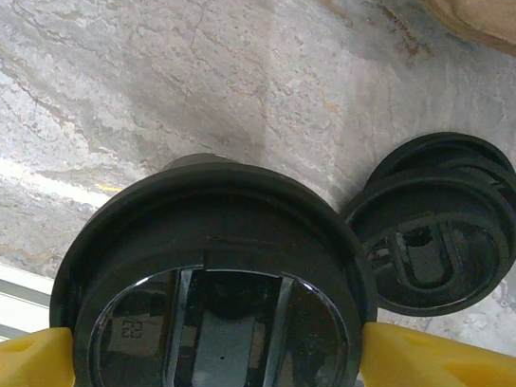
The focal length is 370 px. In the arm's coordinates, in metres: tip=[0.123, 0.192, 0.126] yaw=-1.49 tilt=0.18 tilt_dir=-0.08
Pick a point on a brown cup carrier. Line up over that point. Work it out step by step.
Brown cup carrier: pixel (474, 6)
Spot straight below the gripper: (217, 343)
Error right in the picture ~ 0.093 m
Error up in the picture ~ 0.089 m
Picture right, in the arm's axes = (cos(yaw), sin(yaw)) = (cos(-1.49), sin(-1.49)) = (0.081, -0.997)
Picture up, in the arm's axes = (-sin(yaw), cos(yaw)) = (0.997, 0.081)
Move = error right * picture right + error up * picture up = 0.093 * (0.081, -0.997) + 0.089 * (0.997, 0.081) = (0.096, -0.086) m
Goal = tip + move = (0.123, 0.192) + (0.096, -0.086) = (0.219, 0.106) m
Distance to move = sqrt(0.096**2 + (-0.086)**2) = 0.129 m
Lined up already (within 0.02 m)? 0.129 >= 0.02, so no
